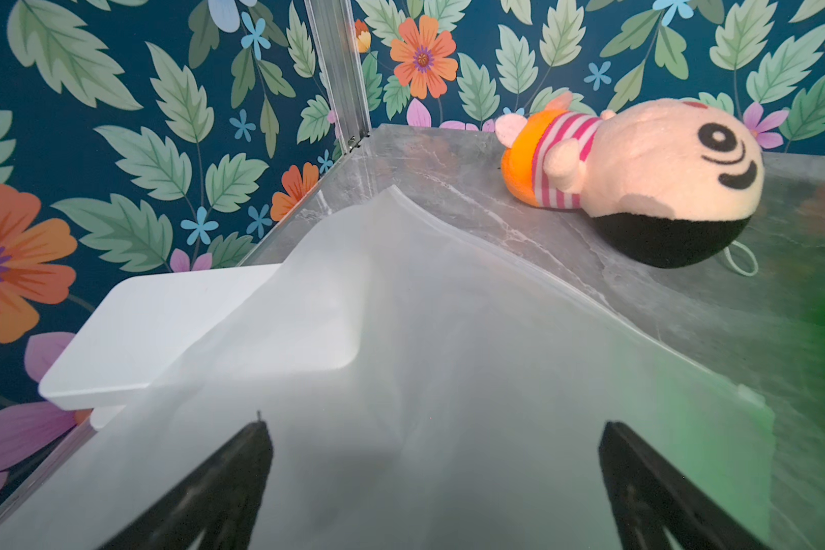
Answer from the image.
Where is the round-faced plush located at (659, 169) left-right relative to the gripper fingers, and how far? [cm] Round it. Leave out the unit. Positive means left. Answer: -13
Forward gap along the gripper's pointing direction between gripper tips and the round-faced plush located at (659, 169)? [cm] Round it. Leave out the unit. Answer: 14
